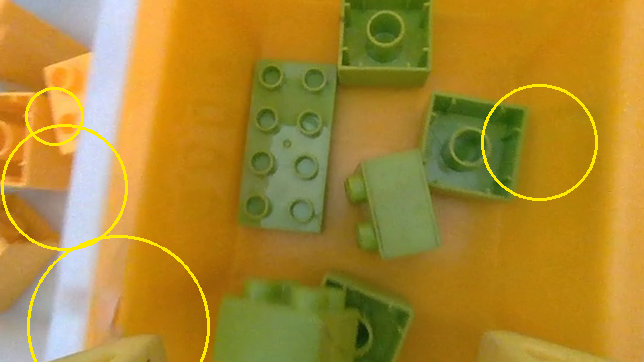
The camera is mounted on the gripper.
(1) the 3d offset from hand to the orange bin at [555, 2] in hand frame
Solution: 7.0 centimeters to the right, 6.0 centimeters up, 7.8 centimeters forward.
